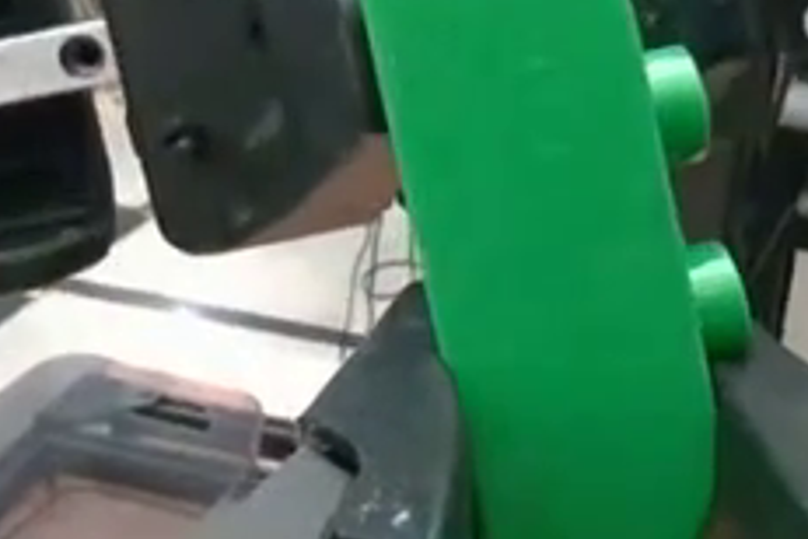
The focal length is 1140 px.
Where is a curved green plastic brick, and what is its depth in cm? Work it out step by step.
Location: (533, 131)
Edges: (430, 266), (676, 210)
Span in the image = √((676 − 430)² + (266 − 210)²) = 252 px
Physical span ≈ 1.9 cm
Depth = focal length × physical span / span in the image = 1140 × 1.9 / 252 = 8.6 cm
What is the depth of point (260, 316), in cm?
276.1
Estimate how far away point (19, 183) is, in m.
0.16
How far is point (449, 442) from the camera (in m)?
0.07
